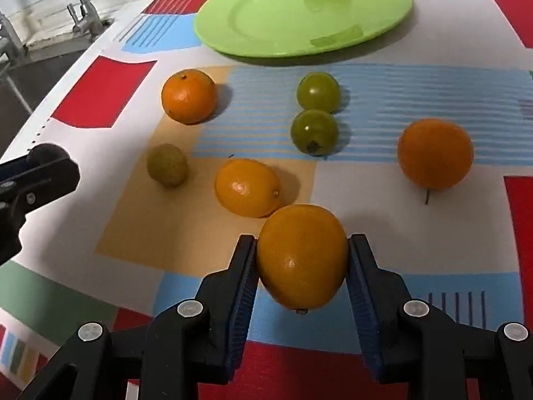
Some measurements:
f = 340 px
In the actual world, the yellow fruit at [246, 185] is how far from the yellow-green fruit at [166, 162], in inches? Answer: Approximately 2.4 inches.
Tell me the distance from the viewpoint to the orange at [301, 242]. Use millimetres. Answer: I'd estimate 103 millimetres.
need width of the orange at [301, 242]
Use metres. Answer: Something like 0.029 metres.
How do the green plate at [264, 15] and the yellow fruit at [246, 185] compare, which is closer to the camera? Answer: The yellow fruit is in front.
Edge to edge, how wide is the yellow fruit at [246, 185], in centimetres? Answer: Roughly 3.5 centimetres.
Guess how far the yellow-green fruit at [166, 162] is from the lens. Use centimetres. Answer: Its depth is about 19.2 centimetres.
